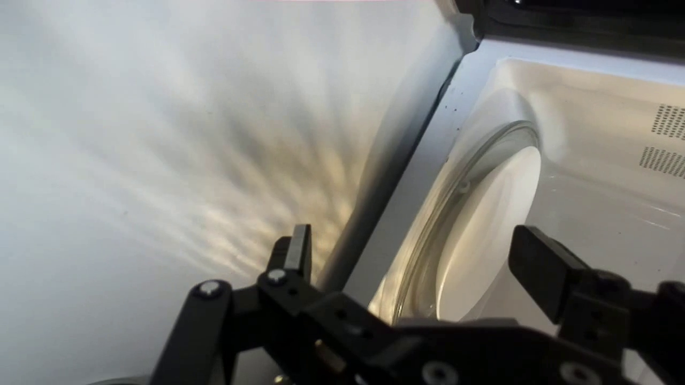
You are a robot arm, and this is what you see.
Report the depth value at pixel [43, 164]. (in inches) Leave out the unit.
5.3

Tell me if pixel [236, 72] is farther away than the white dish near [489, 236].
no

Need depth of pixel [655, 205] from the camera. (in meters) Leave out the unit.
0.401

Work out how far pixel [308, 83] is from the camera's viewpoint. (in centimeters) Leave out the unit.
20.8

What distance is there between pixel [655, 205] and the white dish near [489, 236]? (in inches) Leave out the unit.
7.5

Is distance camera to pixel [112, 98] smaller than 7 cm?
no

